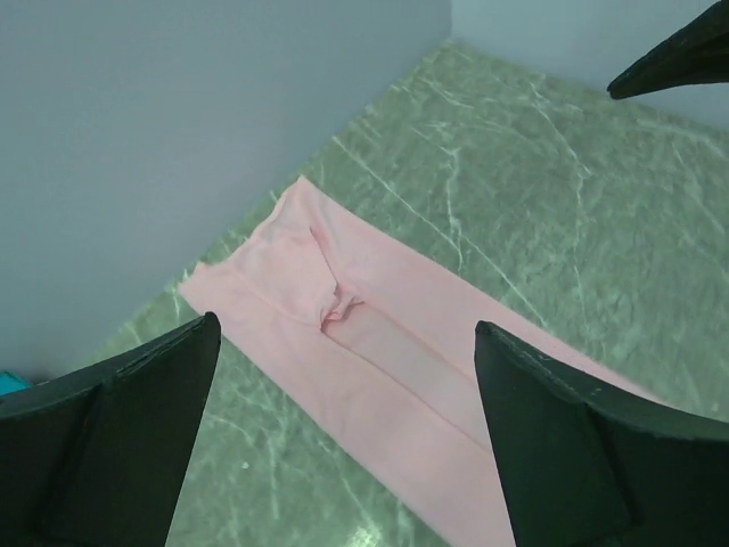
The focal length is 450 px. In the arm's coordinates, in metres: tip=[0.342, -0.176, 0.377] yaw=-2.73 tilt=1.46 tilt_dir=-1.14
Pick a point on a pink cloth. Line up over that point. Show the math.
Pink cloth: at (347, 318)
Spot straight below the gripper: (399, 489)
Error right in the picture ≈ -0.061 m
Error up in the picture ≈ 0.199 m
Picture right, in the arm's axes = (cos(yaw), sin(yaw)) = (cos(-2.73), sin(-2.73)) = (-0.916, -0.400)
Picture up, in the arm's axes = (-sin(yaw), cos(yaw)) = (0.400, -0.916)
Move = error right · picture right + error up · picture up = -0.061 · (-0.916, -0.400) + 0.199 · (0.400, -0.916) = (0.135, -0.158) m
Target = tip + move = (0.342, -0.176) + (0.135, -0.158) = (0.477, -0.334) m
Distance to move = √(0.135² + (-0.158)²) = 0.208 m
Lined up before moving (within 0.02 m)? 0.208 ≥ 0.02, so no
